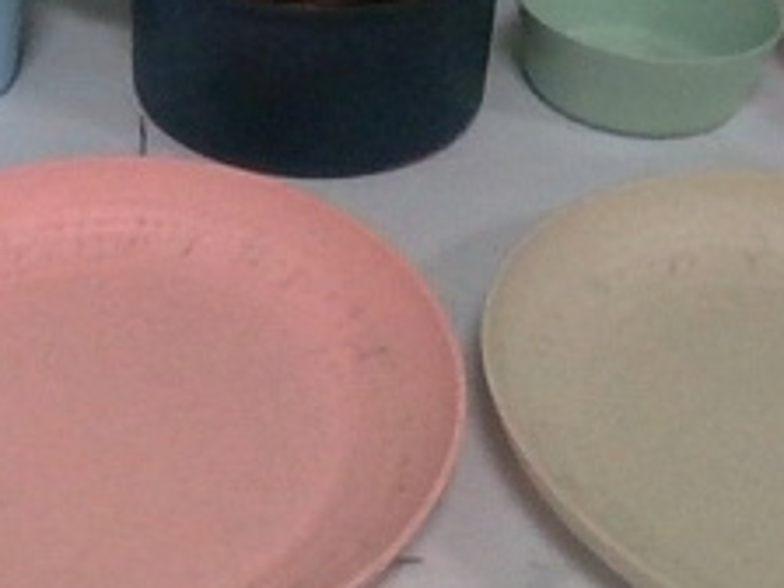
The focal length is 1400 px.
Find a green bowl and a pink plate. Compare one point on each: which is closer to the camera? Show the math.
Green bowl: pixel (673, 68), depth ≈ 58.6 cm
Pink plate: pixel (127, 414), depth ≈ 45.6 cm
Depths: 45.6 < 58.6
Closer to the camera: pink plate
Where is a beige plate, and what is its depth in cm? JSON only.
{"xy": [719, 348], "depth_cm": 48.6}
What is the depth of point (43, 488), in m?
0.43
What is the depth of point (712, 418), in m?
0.46
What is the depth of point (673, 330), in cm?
49.3
